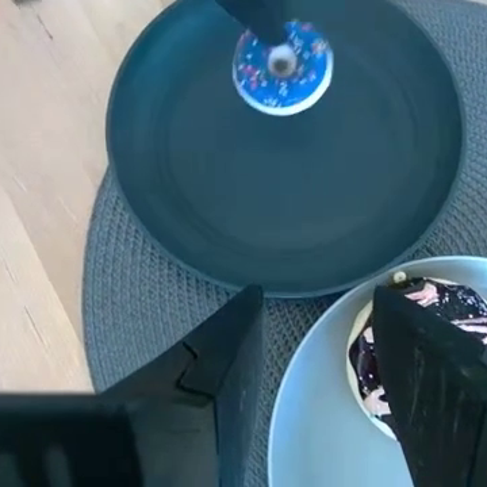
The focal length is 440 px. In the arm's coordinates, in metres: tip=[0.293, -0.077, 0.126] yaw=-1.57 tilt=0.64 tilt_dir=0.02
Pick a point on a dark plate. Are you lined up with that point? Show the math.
Dark plate: at (280, 190)
Spot straight below the gripper: (302, 345)
Error right in the picture ≈ -0.011 m
Error up in the picture ≈ 0.088 m
Picture right, in the arm's axes = (cos(yaw), sin(yaw)) = (cos(-1.57), sin(-1.57)) = (0.001, -1.000)
Picture up, in the arm's axes = (-sin(yaw), cos(yaw)) = (1.000, 0.001)
Move = error right × picture right + error up × picture up = -0.011 × (0.001, -1.000) + 0.088 × (1.000, 0.001) = (0.088, 0.011) m
New position = tip + move = (0.293, -0.077) + (0.088, 0.011) = (0.381, -0.066) m
Length of the move = √(0.088² + 0.011²) = 0.089 m
Lined up (within 0.02 m)? 0.089 ≥ 0.02, so no
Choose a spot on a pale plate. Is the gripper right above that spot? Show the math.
Pale plate: at (314, 406)
Spot straight below the gripper: (302, 345)
Error right in the picture ≈ 0.007 m
Error up in the picture ≈ -0.030 m
Picture right, in the arm's axes = (cos(yaw), sin(yaw)) = (cos(-1.57), sin(-1.57)) = (0.001, -1.000)
Picture up, in the arm's axes = (-sin(yaw), cos(yaw)) = (1.000, 0.001)
Move = error right × picture right + error up × picture up = 0.007 × (0.001, -1.000) + (-0.030) × (1.000, 0.001) = (-0.030, -0.007) m
New position = tip + move = (0.293, -0.077) + (-0.030, -0.007) = (0.263, -0.084) m
Length of the move = √((-0.030)² + (-0.007)²) = 0.031 m
Lined up (within 0.02 m)? 0.031 ≥ 0.02, so no
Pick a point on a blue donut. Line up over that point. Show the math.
Blue donut: at (282, 71)
Spot straight below the gripper: (302, 345)
Error right in the picture ≈ -0.010 m
Error up in the picture ≈ 0.153 m
Picture right, in the arm's axes = (cos(yaw), sin(yaw)) = (cos(-1.57), sin(-1.57)) = (0.001, -1.000)
Picture up, in the arm's axes = (-sin(yaw), cos(yaw)) = (1.000, 0.001)
Move = error right × picture right + error up × picture up = -0.010 × (0.001, -1.000) + 0.153 × (1.000, 0.001) = (0.153, 0.010) m
New position = tip + move = (0.293, -0.077) + (0.153, 0.010) = (0.446, -0.067) m
Length of the move = √(0.153² + 0.010²) = 0.153 m
Lined up before the move (within 0.02 m)? 0.153 ≥ 0.02, so no
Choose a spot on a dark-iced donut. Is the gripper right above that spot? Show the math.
Dark-iced donut: at (464, 307)
Spot straight below the gripper: (302, 345)
Error right in the picture ≈ 0.079 m
Error up in the picture ≈ 0.018 m
Picture right, in the arm's axes = (cos(yaw), sin(yaw)) = (cos(-1.57), sin(-1.57)) = (0.001, -1.000)
Picture up, in the arm's axes = (-sin(yaw), cos(yaw)) = (1.000, 0.001)
Move = error right × picture right + error up × picture up = 0.079 × (0.001, -1.000) + 0.018 × (1.000, 0.001) = (0.018, -0.079) m
New position = tip + move = (0.293, -0.077) + (0.018, -0.079) = (0.311, -0.156) m
Length of the move = √(0.018² + (-0.079)²) = 0.081 m
Lined up (within 0.02 m)? 0.081 ≥ 0.02, so no
